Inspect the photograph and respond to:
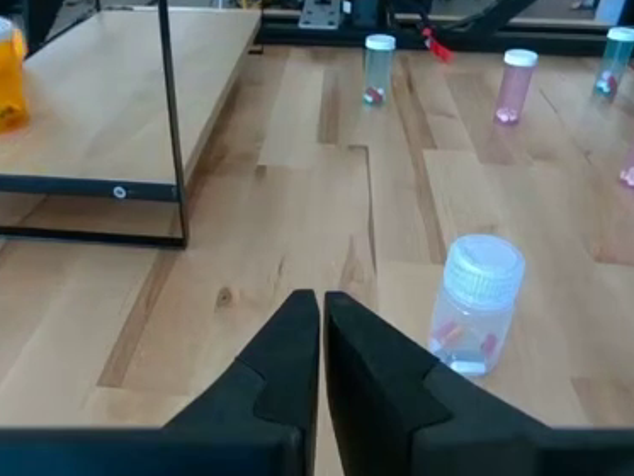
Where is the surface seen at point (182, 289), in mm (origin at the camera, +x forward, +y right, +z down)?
(283, -70, 27)

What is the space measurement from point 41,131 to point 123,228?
9.1cm

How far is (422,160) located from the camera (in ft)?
1.283

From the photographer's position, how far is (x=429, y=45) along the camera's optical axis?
0.633 meters

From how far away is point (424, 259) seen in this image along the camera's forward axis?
1.024 ft

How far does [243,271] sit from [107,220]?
9.7cm

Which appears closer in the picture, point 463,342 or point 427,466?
point 427,466

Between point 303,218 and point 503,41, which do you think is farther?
point 503,41

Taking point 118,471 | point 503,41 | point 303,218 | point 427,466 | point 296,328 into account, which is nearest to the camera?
point 118,471

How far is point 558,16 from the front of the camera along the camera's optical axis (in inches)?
27.98

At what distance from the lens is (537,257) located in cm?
31.8

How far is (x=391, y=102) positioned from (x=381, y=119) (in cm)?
3.9

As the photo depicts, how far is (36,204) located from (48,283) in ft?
0.251

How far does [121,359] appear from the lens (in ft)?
0.815

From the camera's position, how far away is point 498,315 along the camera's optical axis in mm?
244

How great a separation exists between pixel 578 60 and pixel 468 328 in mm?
483

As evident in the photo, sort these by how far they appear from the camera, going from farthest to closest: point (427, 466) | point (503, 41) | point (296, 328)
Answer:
1. point (503, 41)
2. point (296, 328)
3. point (427, 466)

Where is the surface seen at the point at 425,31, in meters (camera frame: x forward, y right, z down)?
(0.646, 0.126, -0.242)

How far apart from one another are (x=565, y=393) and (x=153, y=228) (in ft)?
0.750

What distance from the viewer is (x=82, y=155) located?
321mm

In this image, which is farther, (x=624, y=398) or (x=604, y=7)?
(x=604, y=7)

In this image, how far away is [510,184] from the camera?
0.372m

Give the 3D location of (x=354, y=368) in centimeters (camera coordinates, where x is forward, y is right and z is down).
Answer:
(8.0, 0.5, 1.8)
